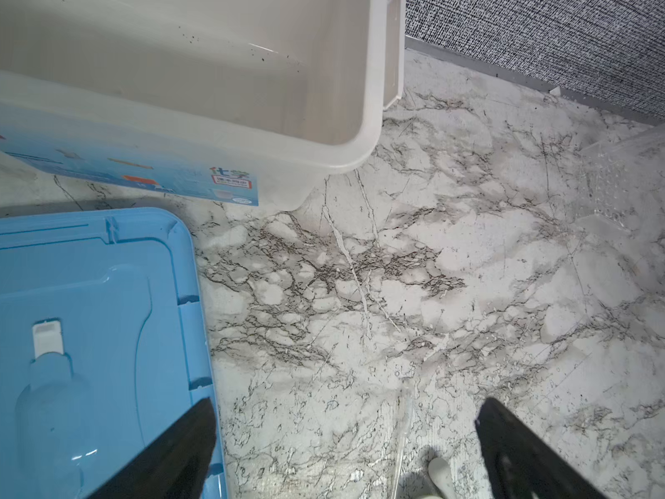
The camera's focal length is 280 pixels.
Distance of pixel column 658, row 237 from the lens, in cm?
49.2 centimeters.
In this picture, how far from the camera is pixel column 166, row 295, in cm?
27.5 centimeters.
does pixel column 118, row 259 exceed 50 centimeters in distance from the camera
Nope.
closer to camera: pixel column 105, row 316 or pixel column 169, row 468?
Pixel column 169, row 468.
How far back from the lens is pixel column 277, row 27, in cm?
31.6 centimeters.
How far away from the viewer does pixel column 326, row 232 sit, in cm?
33.2 centimeters.
